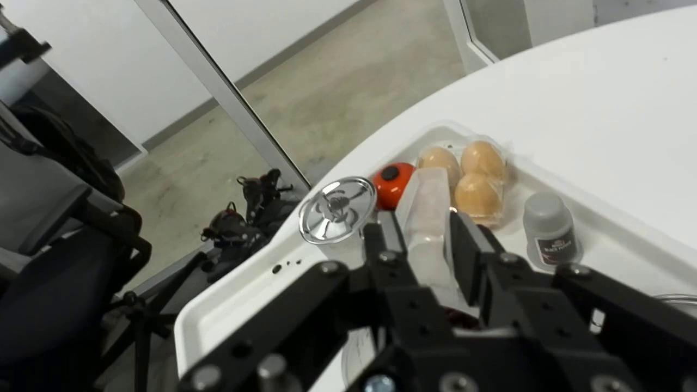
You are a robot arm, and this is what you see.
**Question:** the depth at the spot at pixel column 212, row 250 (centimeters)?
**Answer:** 164.3 cm

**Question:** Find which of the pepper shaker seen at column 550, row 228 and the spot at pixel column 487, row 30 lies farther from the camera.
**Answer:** the spot at pixel column 487, row 30

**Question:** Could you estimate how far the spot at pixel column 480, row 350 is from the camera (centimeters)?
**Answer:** 9.3 cm

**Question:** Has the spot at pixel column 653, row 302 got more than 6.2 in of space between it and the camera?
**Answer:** no

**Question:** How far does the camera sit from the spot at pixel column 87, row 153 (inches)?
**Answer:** 55.3 in

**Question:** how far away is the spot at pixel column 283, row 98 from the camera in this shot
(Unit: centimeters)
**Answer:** 262.1 cm

